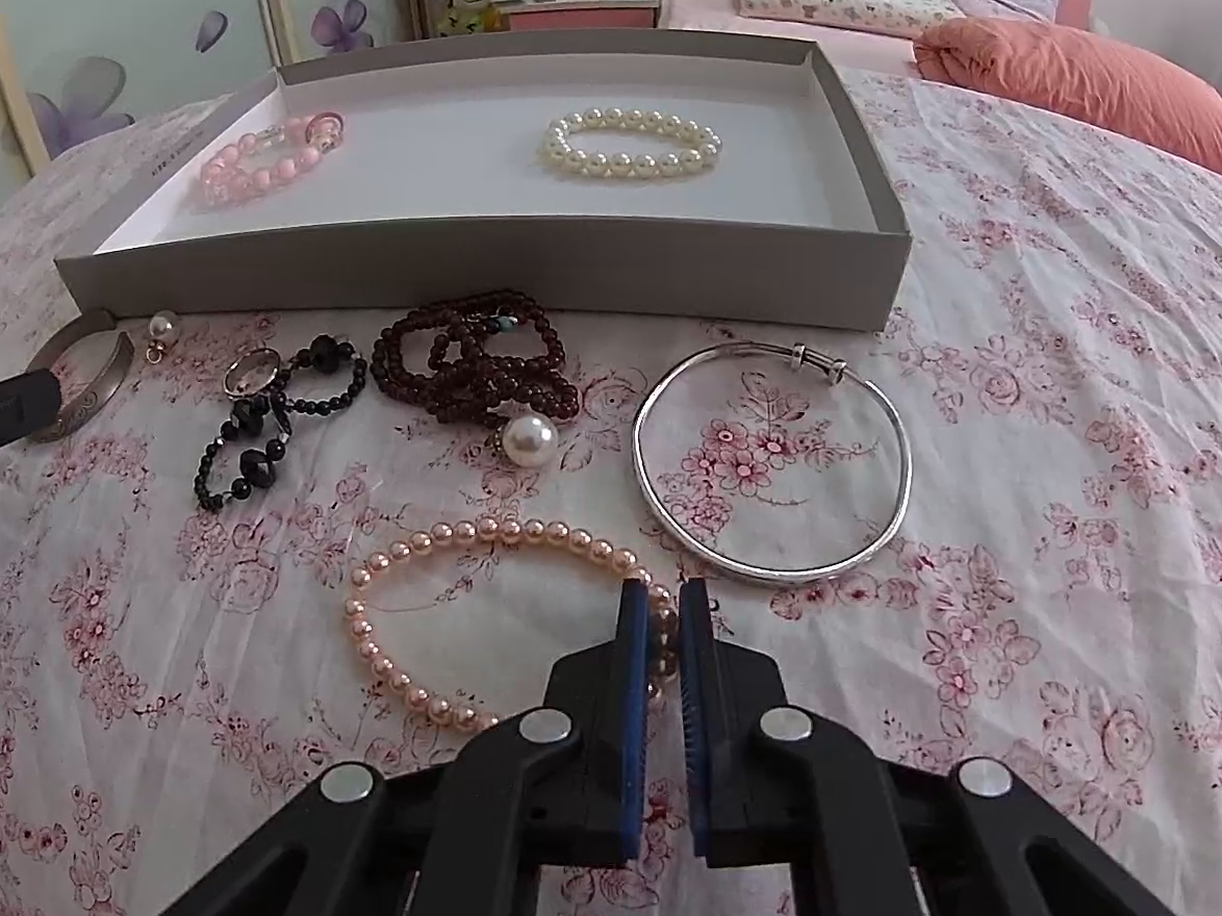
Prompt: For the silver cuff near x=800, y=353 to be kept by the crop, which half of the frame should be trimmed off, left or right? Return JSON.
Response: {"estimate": "left"}

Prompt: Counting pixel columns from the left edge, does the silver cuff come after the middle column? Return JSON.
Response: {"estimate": "yes"}

